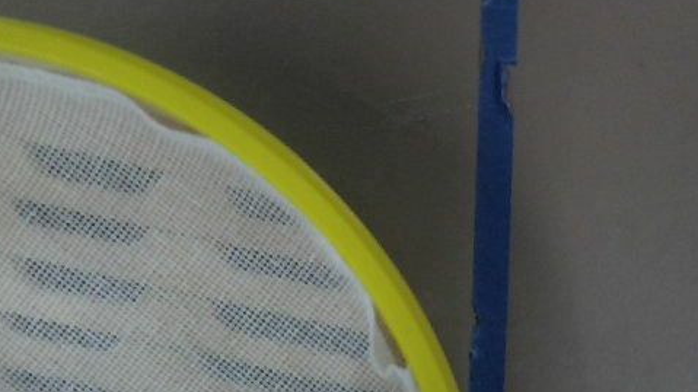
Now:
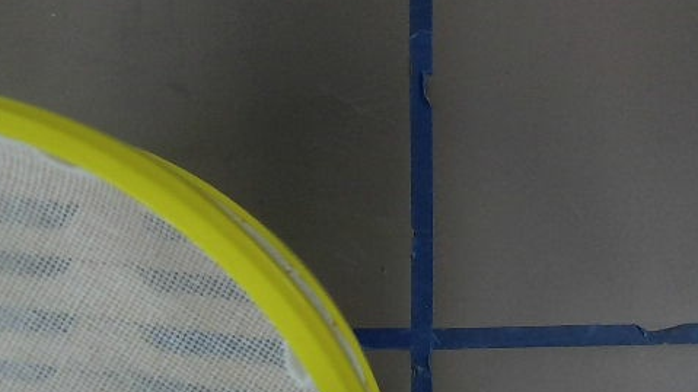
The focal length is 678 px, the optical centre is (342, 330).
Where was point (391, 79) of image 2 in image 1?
[448, 70]
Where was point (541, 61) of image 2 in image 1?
[695, 49]
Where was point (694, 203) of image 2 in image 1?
out of view
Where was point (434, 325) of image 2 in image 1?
out of view
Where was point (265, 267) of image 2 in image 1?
moved
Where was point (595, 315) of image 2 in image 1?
out of view
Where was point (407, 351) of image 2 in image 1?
out of view
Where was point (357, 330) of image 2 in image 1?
out of view
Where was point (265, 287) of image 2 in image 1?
moved
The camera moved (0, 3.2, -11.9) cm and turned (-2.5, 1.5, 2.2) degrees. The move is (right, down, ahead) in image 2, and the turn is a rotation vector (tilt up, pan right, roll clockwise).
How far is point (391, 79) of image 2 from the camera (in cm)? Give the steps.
Same point in image 1: (448, 70)
Lens distortion: small
With the camera's turn undone = (448, 70) rotated by (2.5, -1.5, -2.2) degrees = (421, 33)
Parallax in y = 33 - 79 = -46 px
Pixels from centre = 33 - 330 = -297 px
Depth = (focal length × move down - pixels from centre × move ahead) / parallax = (678 × 3.2 - (-297) × (-11.9)) / (-46) = (2169.6 - 3534.3) / (-46) = -1364.7 / (-46) = 29.7 cm
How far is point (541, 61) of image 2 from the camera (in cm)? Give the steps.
Same point in image 1: (695, 49)
Lens distortion: small
With the camera's turn undone = (695, 49) rotated by (2.5, -1.5, -2.2) degrees = (668, 4)
Parallax in x = 668 - 541 = 127 px
Pixels from centre = 668 - 342 = 326 px
Depth = (focal length × move right - pixels from centre × move ahead) / parallax = (678 × 0 - 326 × (-11.9)) / 127 = (0 - (-3879.4)) / 127 = 3879.4 / 127 = 30.5 cm
